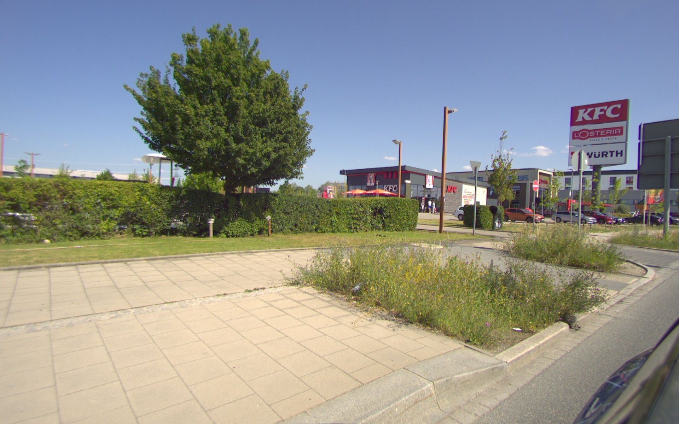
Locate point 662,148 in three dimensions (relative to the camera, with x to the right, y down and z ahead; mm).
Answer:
(17381, -3028, 18611)

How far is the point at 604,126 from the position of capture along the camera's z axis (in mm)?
60172

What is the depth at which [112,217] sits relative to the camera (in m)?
9.24

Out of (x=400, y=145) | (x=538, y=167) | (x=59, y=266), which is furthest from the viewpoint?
(x=538, y=167)

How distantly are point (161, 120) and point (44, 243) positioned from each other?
16.1 feet

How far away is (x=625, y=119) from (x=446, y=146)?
60.7 m

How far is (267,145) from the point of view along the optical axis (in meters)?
9.65

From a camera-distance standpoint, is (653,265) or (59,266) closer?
(59,266)

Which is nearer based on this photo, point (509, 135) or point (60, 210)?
point (60, 210)

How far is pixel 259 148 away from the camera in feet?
32.6

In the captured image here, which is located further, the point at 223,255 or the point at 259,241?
the point at 259,241

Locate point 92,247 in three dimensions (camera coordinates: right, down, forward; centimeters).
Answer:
(-512, 80, 740)

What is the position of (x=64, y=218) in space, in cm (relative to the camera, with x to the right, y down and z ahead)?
(-670, 25, 869)

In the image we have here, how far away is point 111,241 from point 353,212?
29.0 ft

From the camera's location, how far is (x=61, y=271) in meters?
5.43

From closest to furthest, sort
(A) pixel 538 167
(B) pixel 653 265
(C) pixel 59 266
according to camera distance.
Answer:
(C) pixel 59 266 → (B) pixel 653 265 → (A) pixel 538 167

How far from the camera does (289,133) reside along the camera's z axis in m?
10.2

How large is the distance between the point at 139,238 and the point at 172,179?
6.90 m

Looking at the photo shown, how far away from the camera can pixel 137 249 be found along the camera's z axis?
740 centimetres

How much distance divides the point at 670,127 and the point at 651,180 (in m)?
2.75

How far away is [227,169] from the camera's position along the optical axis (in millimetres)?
9950

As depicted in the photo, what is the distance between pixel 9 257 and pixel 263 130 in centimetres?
621

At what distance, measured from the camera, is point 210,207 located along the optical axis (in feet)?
34.7
